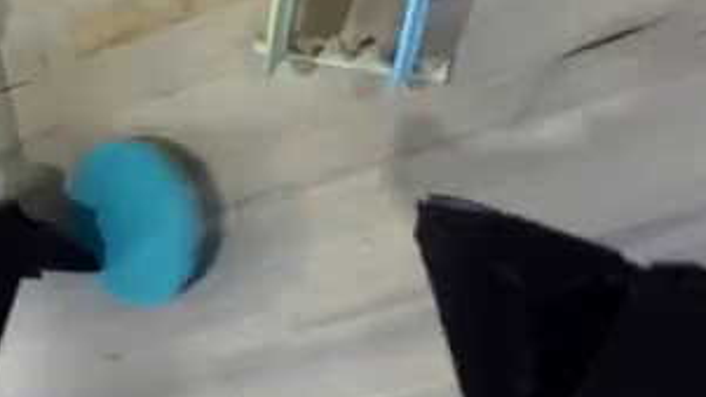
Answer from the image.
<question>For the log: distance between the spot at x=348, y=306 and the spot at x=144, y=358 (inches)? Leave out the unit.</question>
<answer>5.9</answer>
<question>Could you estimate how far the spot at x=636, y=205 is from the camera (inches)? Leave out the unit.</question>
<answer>21.6</answer>
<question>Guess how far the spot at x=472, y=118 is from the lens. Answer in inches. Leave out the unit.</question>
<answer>22.0</answer>
